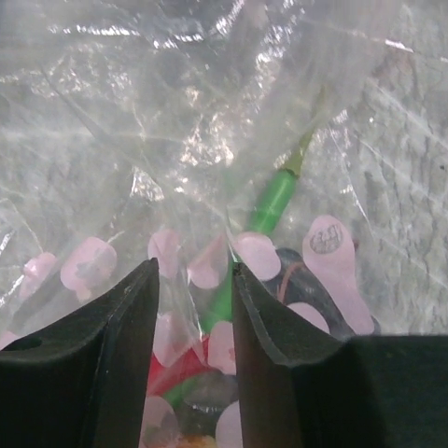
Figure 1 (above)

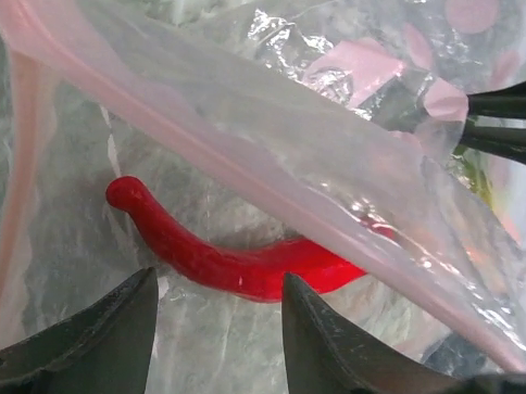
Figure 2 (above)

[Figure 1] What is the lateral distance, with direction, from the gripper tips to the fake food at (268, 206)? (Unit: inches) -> right by 1.5 inches
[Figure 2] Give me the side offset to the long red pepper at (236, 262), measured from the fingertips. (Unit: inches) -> right by 0.2 inches
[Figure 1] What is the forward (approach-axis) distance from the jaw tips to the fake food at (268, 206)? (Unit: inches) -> 2.5 inches
